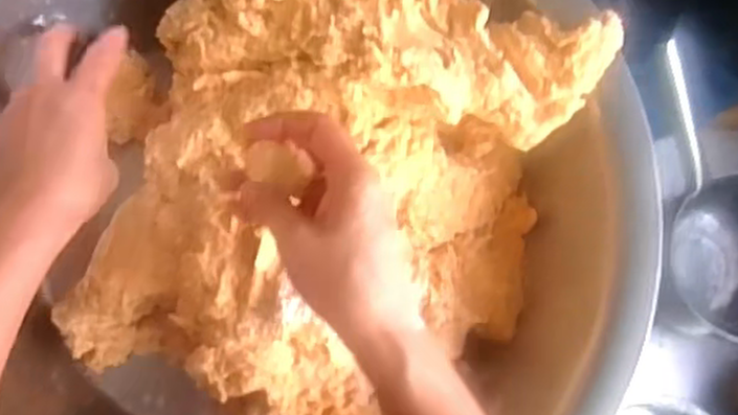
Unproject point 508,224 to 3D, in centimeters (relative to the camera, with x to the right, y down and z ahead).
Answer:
(9.6, 1.3, 58.5)

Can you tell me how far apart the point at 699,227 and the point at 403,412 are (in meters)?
0.620

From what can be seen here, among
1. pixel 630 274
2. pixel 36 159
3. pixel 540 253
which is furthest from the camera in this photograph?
pixel 540 253

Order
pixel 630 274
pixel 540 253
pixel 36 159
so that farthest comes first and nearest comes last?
pixel 540 253, pixel 630 274, pixel 36 159

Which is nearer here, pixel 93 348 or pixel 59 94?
pixel 59 94

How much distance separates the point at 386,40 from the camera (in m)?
0.479

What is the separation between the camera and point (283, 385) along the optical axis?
500 mm

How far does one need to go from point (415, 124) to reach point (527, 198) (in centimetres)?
10.7

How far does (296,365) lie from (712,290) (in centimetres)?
53.6

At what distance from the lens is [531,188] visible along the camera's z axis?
585 mm

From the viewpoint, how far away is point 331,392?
527 mm

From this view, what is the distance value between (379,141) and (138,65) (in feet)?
0.580

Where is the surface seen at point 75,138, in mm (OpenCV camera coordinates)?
(-168, -39, 451)

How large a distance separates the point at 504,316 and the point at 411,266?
0.077 metres

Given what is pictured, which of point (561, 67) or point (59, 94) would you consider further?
point (561, 67)

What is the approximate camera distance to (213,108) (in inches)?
20.59

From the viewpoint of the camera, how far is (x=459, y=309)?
0.562 metres

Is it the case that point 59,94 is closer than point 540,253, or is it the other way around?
point 59,94

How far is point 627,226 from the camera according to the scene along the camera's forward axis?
1.704ft

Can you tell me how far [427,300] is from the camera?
544mm

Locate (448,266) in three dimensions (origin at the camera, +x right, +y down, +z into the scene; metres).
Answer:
(0.053, 0.041, 0.566)

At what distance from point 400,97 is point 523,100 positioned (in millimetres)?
75

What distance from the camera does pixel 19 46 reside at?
0.505 meters
